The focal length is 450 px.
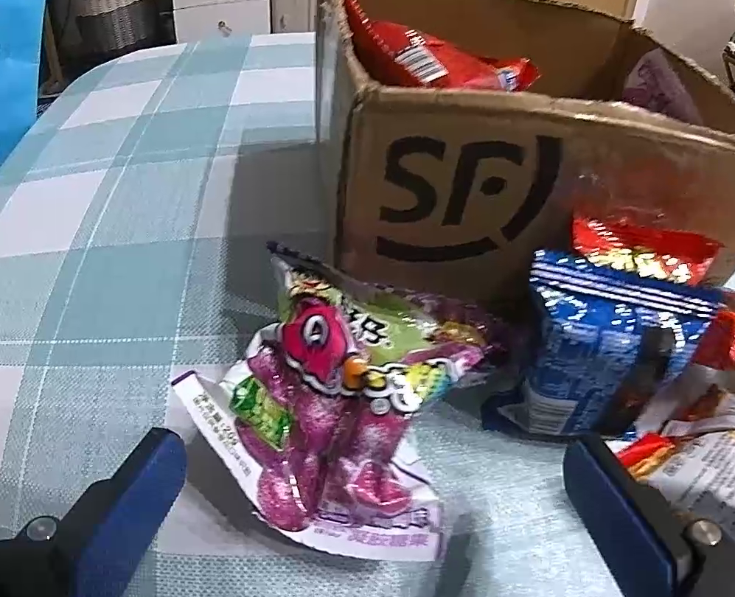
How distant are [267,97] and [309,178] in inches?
6.01

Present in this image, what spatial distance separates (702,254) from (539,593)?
0.171 metres

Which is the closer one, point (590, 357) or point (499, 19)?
point (590, 357)

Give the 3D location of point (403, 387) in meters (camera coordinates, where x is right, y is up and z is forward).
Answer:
(0.012, -0.030, 0.153)

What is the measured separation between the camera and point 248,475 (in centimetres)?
14.1

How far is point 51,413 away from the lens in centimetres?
18.2

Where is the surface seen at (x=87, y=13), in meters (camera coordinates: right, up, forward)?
(-1.279, 1.298, 1.465)

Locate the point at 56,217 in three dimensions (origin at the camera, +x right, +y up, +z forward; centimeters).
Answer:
(-23.3, 6.2, 27.9)

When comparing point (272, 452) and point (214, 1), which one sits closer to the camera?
point (272, 452)

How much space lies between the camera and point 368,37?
0.184m

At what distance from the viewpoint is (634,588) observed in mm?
65

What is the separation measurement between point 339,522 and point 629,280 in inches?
5.47

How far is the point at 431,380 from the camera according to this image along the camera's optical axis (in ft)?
0.512

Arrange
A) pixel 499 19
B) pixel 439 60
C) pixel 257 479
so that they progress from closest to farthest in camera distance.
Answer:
pixel 257 479 → pixel 439 60 → pixel 499 19

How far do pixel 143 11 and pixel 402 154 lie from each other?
223.4cm

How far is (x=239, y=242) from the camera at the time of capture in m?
0.267

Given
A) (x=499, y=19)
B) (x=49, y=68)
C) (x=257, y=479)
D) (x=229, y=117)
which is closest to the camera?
(x=257, y=479)

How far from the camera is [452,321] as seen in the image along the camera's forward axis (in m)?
0.180

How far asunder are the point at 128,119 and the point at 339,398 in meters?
0.378

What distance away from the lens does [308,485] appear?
15.0 cm

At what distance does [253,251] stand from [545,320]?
0.572 feet

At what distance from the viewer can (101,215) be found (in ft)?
0.921

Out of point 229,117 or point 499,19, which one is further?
point 229,117
